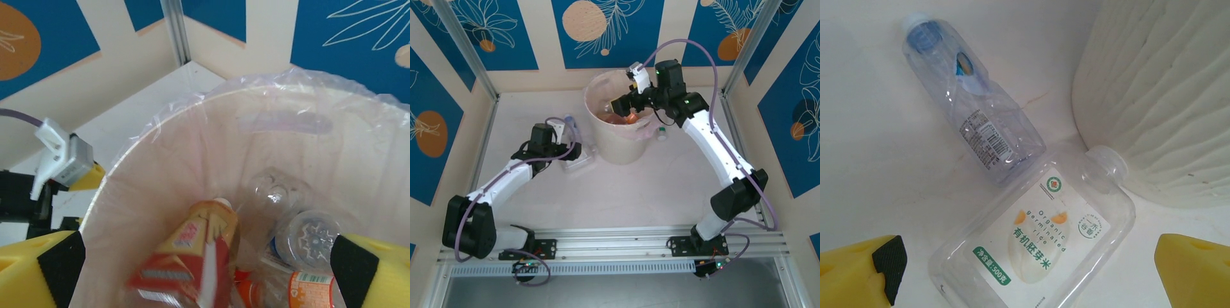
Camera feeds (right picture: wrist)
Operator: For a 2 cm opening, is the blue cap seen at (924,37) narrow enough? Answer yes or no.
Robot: No
